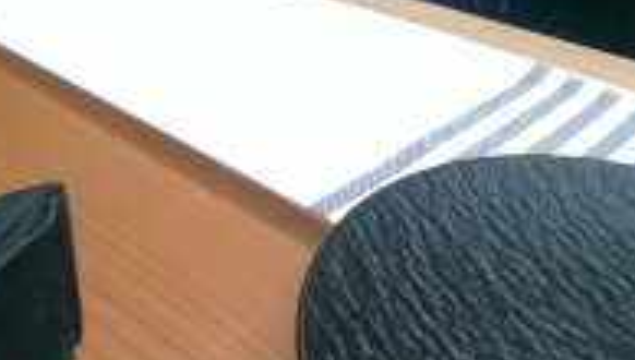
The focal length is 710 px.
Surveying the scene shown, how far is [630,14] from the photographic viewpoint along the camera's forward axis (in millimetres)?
1809

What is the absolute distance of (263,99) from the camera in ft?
1.350

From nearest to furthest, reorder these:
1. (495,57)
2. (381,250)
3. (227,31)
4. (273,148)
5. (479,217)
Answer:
1. (381,250)
2. (479,217)
3. (273,148)
4. (495,57)
5. (227,31)

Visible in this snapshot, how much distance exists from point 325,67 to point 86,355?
26.2 cm

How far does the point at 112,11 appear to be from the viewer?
0.536 meters

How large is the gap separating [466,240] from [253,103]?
183 millimetres

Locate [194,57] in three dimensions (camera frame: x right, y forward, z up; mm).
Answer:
(-79, 463, 80)

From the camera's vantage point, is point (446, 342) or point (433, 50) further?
point (433, 50)

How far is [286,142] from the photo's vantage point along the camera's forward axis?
0.370 meters

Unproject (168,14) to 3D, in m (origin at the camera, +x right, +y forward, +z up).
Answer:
(-0.110, 0.529, 0.123)

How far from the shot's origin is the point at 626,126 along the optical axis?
0.391 meters

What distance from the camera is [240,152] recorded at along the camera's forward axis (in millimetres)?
361

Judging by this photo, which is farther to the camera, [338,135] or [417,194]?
[338,135]

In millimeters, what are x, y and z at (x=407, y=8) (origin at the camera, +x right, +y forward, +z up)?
(75, 586, 143)

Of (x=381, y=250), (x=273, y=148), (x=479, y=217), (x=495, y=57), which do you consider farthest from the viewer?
(x=495, y=57)

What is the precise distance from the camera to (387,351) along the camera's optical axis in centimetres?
21.5

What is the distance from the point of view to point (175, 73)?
442 mm

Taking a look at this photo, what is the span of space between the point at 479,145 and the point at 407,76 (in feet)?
0.293

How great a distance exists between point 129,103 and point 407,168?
0.166 meters

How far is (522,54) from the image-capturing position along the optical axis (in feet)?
1.623

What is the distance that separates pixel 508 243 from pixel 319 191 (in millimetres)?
97

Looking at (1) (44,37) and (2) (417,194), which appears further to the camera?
(1) (44,37)

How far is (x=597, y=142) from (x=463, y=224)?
0.143 meters
